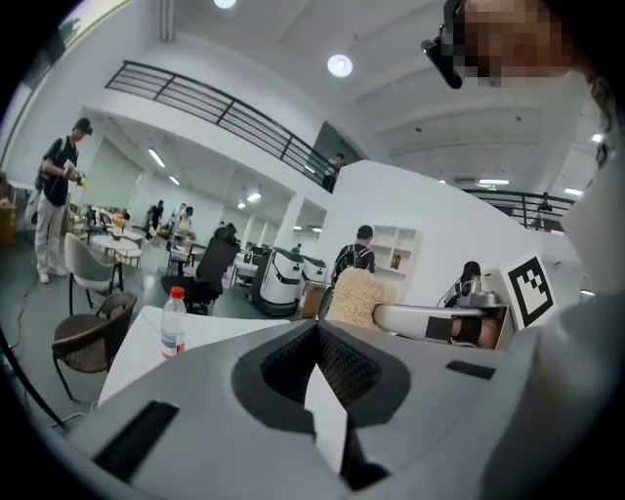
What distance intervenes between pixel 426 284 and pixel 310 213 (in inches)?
135.98

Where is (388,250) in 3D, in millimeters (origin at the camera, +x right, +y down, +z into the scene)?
(1143, 33, 2134)

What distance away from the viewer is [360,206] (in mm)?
2845

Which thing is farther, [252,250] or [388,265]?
[252,250]

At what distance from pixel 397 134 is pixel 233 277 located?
639.9 cm

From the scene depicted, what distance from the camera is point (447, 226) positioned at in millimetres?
1602

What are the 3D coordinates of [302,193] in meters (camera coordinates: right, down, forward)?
(-0.270, -1.250, 3.247)

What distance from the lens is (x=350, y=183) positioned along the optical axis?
3306 millimetres

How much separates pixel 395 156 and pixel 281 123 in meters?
4.574

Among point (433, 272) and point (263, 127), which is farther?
point (263, 127)

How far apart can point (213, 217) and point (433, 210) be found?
618.7 centimetres

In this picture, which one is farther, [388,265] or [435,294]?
[388,265]

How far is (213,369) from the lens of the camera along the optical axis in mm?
41

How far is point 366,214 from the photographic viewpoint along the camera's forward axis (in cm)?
268.3

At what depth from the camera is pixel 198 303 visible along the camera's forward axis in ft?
4.378

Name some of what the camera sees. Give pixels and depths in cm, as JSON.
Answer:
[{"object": "scrubber", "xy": [354, 297], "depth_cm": 14.7}]

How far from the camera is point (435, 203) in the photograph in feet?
5.862

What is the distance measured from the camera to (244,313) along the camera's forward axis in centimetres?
193.0
